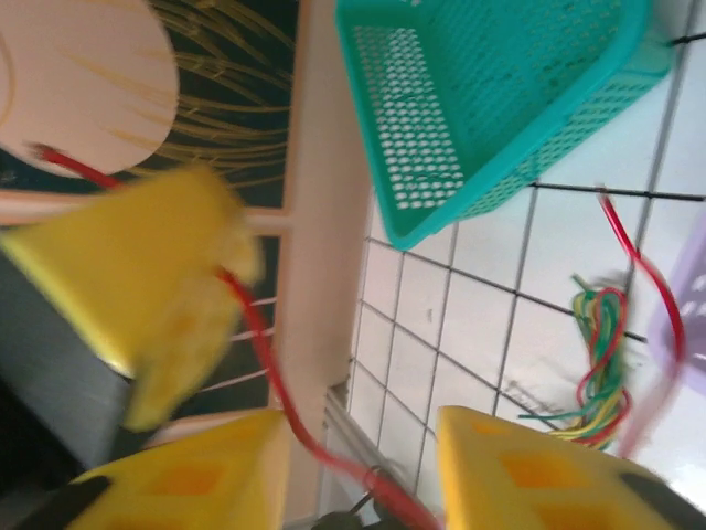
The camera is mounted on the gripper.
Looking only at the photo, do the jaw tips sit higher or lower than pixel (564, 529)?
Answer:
The jaw tips are higher in the photo.
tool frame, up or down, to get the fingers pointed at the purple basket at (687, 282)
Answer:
In the tool frame, the vertical direction toward the purple basket at (687, 282) is down.
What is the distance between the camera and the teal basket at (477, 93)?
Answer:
Along the camera's viewing axis, the teal basket at (477, 93) is 450 millimetres out.
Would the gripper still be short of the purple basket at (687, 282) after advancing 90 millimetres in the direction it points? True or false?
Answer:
true
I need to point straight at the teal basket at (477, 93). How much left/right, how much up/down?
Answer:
Lining up the fingers on the teal basket at (477, 93) means moving them 125 millimetres right and 35 millimetres up.
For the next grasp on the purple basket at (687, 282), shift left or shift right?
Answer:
In the photo, the purple basket at (687, 282) is found to the right of the gripper.
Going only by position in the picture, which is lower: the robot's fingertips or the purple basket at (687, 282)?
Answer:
The robot's fingertips are lower in the picture.
